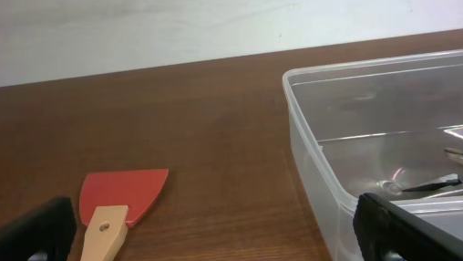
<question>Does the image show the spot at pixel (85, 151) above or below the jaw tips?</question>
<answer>In the image, the spot at pixel (85, 151) is above the jaw tips.</answer>
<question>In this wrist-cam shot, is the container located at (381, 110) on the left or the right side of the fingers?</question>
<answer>Right, no doubt.</answer>
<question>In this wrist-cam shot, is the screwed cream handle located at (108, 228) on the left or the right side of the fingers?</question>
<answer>Left, no doubt.</answer>
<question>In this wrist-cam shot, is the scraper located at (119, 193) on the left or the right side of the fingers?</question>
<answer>Left, no doubt.</answer>
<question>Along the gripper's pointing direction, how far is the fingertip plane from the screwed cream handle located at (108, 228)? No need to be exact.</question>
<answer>The screwed cream handle located at (108, 228): 13 centimeters.</answer>
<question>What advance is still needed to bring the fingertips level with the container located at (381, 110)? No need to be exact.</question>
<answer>24 centimeters from the fingertips.</answer>
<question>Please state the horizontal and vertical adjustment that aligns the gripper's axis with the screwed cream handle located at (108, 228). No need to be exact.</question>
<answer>Shift 10 centimeters to the left and 15 centimeters down.</answer>
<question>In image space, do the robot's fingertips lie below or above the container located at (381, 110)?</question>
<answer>In the image, the robot's fingertips are below the container located at (381, 110).</answer>
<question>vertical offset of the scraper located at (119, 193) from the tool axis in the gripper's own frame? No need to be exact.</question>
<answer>For the arm to point straight at the scraper located at (119, 193), its up/down shift in the gripper frame is 15 centimeters down.</answer>
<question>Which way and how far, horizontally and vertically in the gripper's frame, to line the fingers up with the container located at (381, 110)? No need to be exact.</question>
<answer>Aligning the claw with the container located at (381, 110) in the gripper's frame takes 19 centimeters to the right and 9 centimeters down.</answer>
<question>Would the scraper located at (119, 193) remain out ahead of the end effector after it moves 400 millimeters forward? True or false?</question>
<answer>False.</answer>
